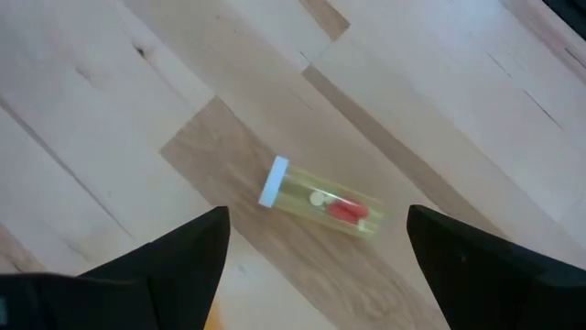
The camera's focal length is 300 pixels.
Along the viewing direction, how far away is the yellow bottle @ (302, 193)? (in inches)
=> It's about 6.7in away.
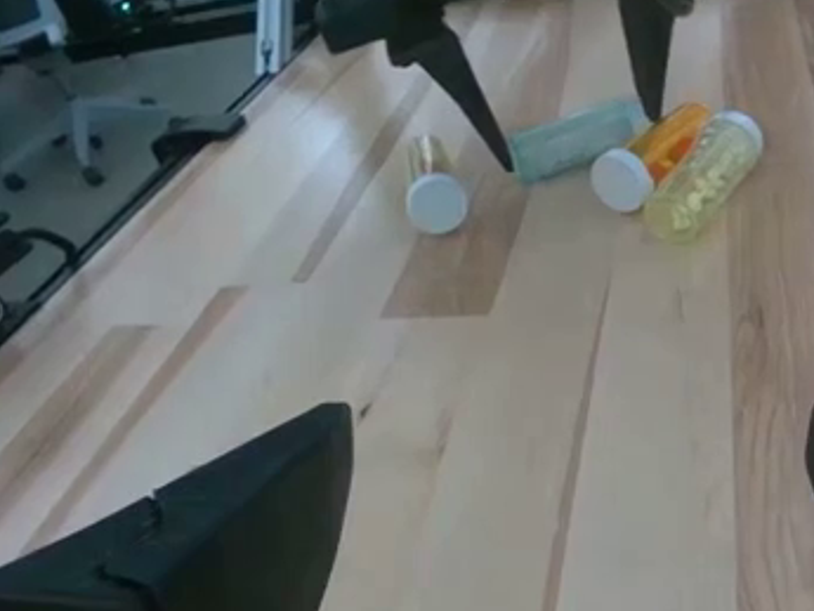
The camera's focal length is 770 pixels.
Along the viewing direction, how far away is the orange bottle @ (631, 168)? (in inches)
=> It's about 12.2in away.
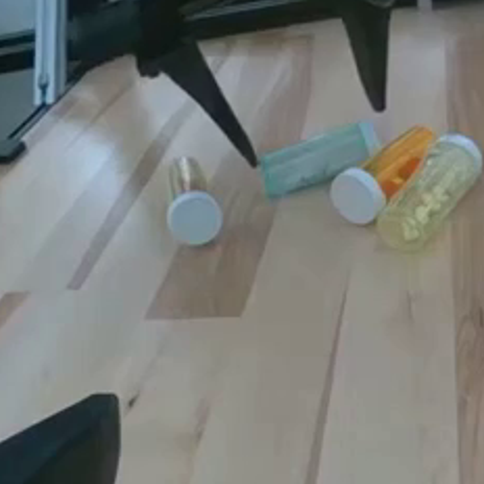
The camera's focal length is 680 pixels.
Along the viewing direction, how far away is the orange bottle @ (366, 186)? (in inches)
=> It's about 12.2in away.
